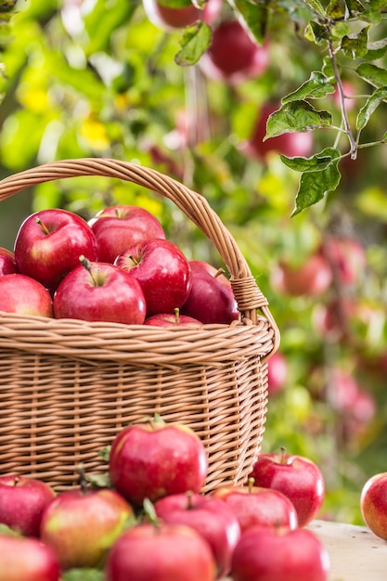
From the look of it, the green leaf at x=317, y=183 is 35.9 inches from the camera.
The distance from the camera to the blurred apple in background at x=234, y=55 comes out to 59.6 inches.
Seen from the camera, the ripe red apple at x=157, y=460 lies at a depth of 31.3 inches.
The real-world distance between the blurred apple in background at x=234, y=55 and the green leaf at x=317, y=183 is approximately 25.3 inches.
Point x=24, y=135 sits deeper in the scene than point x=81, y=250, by 30.6 inches.
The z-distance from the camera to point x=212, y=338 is 34.5 inches.
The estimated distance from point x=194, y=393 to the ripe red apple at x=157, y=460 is 4.0 inches.
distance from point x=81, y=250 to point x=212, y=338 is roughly 5.8 inches
